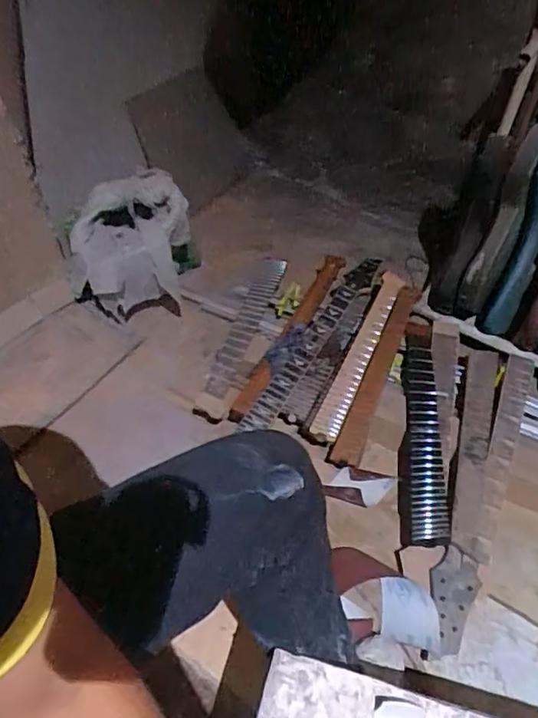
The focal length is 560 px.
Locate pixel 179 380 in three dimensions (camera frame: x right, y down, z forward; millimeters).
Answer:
(-205, 48, 1295)

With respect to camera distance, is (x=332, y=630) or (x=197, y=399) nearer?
(x=332, y=630)

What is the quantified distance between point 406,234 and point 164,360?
79.7 cm

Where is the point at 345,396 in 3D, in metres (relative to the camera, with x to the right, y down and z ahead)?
(0.161, 0.080, 1.188)

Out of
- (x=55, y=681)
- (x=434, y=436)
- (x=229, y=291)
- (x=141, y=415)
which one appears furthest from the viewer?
(x=229, y=291)

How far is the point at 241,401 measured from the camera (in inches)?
46.80

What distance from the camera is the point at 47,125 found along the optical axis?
144.9cm

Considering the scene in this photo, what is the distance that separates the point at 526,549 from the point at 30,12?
62.30 inches

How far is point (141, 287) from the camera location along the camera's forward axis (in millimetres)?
1312

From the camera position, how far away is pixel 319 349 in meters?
1.25

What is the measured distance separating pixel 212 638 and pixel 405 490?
1.487ft

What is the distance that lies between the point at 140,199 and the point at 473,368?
2.873 feet

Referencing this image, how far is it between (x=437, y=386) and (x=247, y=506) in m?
0.84

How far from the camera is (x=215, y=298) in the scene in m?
1.55

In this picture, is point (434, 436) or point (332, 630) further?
point (434, 436)

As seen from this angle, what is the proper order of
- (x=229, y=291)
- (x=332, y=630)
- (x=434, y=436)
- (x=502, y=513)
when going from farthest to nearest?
(x=229, y=291), (x=434, y=436), (x=502, y=513), (x=332, y=630)

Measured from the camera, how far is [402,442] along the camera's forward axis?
1213 mm

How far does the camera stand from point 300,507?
0.54 meters

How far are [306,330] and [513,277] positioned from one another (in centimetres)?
48.6

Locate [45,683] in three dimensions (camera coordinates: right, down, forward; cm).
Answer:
(-12.4, 18.0, 31.4)

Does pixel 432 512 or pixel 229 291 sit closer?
pixel 432 512

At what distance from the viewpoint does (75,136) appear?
1455 millimetres

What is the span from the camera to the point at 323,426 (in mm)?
1158
